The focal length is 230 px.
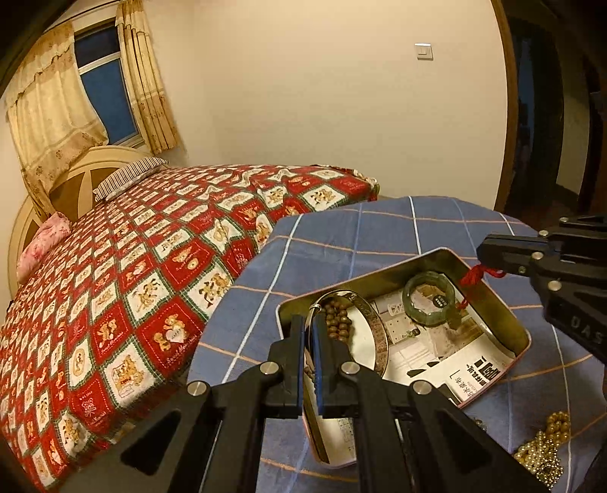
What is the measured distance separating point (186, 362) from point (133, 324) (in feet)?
0.37

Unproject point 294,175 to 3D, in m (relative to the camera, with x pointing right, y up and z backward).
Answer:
(-0.031, 0.233, -0.600)

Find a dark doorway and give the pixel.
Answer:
[550, 114]

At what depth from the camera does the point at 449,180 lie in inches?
43.79

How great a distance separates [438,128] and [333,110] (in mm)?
662

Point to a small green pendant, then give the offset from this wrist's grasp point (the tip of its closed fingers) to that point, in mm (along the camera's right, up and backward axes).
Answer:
(453,321), offset (157, -29, -76)

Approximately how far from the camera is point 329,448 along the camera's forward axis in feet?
0.46

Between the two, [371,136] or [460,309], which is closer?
[460,309]

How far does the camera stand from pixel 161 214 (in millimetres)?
632

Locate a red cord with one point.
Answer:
[474, 277]

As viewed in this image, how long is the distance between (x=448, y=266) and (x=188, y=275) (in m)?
0.37

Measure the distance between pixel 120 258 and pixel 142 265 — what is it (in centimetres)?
16.2

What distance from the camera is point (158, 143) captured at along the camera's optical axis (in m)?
1.55

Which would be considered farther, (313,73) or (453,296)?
(313,73)

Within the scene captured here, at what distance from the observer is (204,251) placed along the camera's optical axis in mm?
368

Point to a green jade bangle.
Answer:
[429, 300]

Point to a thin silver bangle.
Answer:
(376, 330)

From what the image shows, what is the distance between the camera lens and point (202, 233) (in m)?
0.42

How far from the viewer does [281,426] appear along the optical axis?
160 mm

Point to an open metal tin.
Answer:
[520,334]

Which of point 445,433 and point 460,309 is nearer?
point 445,433

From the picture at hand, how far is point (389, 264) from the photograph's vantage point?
0.29 meters

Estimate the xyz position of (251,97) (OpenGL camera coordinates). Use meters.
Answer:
(-0.440, 1.320, -1.500)
